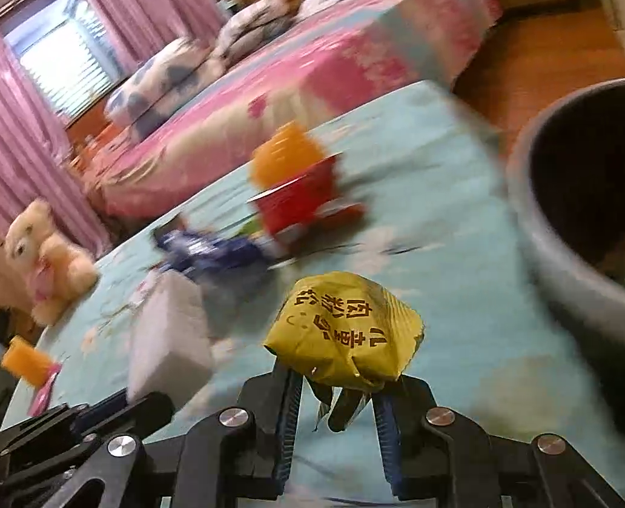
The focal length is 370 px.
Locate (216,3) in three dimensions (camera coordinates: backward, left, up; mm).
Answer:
(-2713, 874, 2196)

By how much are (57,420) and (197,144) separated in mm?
959

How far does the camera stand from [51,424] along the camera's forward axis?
15.6 centimetres

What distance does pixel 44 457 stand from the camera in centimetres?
14.2

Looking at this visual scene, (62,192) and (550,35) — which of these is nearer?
(550,35)

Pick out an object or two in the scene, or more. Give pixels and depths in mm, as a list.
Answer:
- crumpled yellow wrapper (346, 331): 94 mm
- bin (555, 252): 132 mm
- teddy bear (43, 252): 576 mm

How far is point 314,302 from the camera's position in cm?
10.0

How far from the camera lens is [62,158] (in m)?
2.146

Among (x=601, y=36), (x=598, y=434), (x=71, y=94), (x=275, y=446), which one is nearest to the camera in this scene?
(x=275, y=446)

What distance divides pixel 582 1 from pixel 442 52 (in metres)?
1.245

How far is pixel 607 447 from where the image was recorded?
95 millimetres

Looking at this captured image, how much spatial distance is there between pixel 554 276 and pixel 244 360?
19.5 centimetres

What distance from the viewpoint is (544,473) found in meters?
0.054

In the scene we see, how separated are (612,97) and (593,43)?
5.014ft

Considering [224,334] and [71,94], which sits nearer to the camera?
[224,334]

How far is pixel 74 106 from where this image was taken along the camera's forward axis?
2355mm

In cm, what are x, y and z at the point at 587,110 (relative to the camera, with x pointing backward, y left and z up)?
(-18.2, -17.5, 9.3)

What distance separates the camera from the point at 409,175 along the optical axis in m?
0.280
